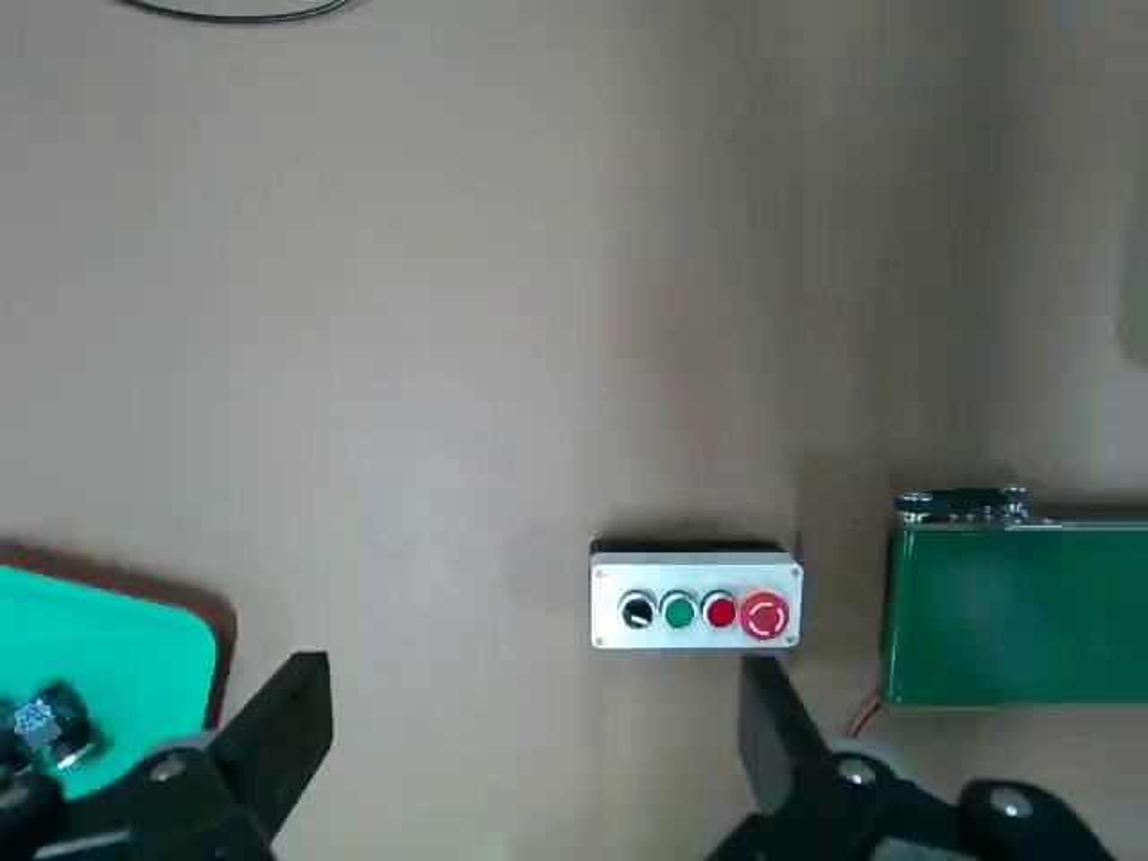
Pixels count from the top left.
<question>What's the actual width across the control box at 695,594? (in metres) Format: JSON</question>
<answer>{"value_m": 0.082}</answer>
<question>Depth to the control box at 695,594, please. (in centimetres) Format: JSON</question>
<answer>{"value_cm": 55.8}</answer>
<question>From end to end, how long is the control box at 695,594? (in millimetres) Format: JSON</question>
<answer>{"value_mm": 169}</answer>
